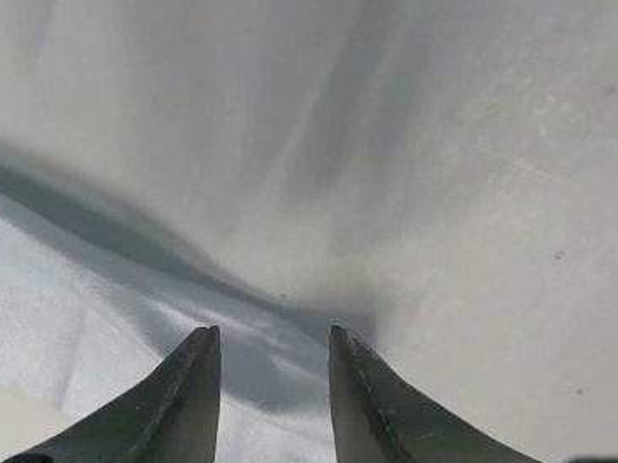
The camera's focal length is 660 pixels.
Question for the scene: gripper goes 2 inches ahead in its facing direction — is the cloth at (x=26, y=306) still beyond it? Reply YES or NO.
NO
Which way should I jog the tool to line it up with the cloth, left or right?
Left
